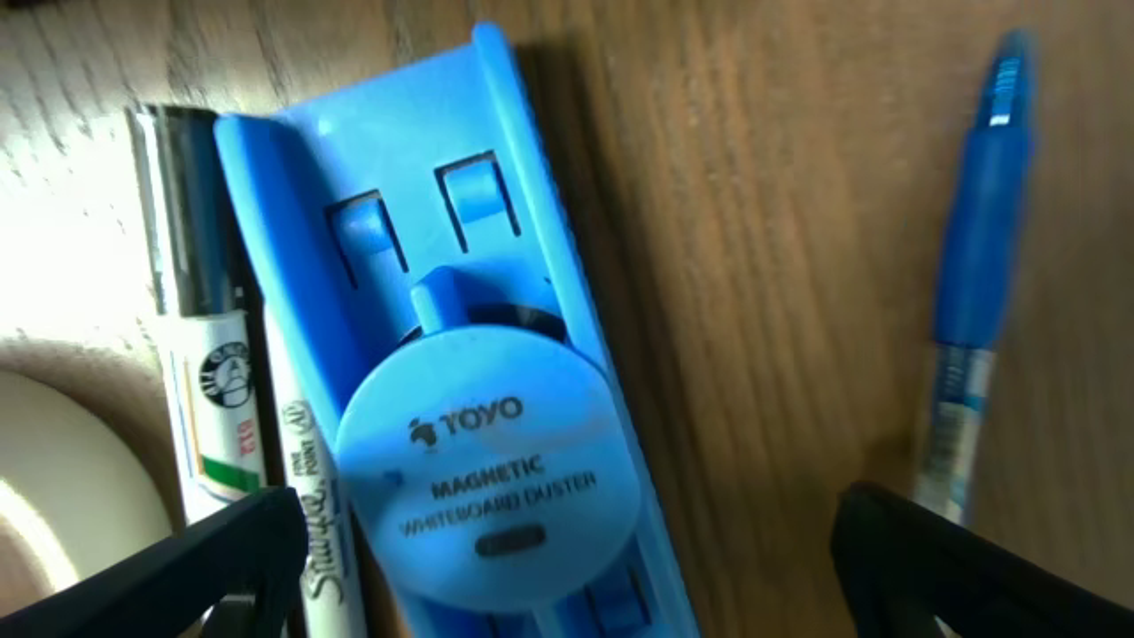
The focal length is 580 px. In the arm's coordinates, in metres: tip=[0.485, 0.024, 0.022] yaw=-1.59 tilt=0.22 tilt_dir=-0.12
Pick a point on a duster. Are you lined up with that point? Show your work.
Duster: pixel (482, 442)
Spot straight below the gripper: (560, 512)
Offset right in the image ~ -0.013 m
Offset up in the image ~ 0.013 m
Image right, in the arm's axes = (cos(yaw), sin(yaw)) = (cos(-1.59), sin(-1.59)) = (-0.019, -1.000)
Image up, in the arm's axes = (-sin(yaw), cos(yaw)) = (1.000, -0.019)
Move = offset right * image right + offset up * image up = -0.013 * (-0.019, -1.000) + 0.013 * (1.000, -0.019) = (0.013, 0.013) m
New position = tip + move = (0.485, 0.024) + (0.013, 0.013) = (0.498, 0.037) m
Distance to move = sqrt(0.013**2 + 0.013**2) = 0.018 m
Lined up (within 0.02 m)? 0.018 < 0.02, so yes
